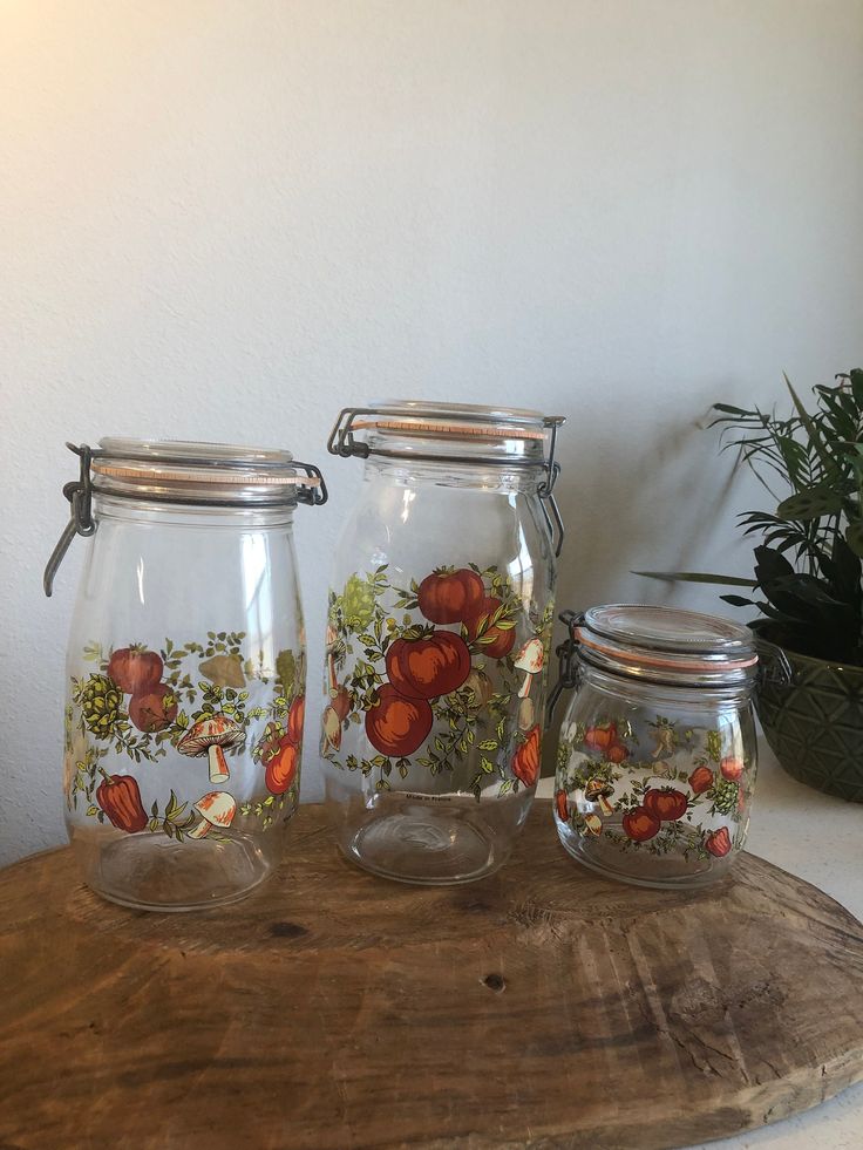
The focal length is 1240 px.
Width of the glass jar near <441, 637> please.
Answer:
about 11.3cm
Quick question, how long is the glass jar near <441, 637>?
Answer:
about 24.5cm
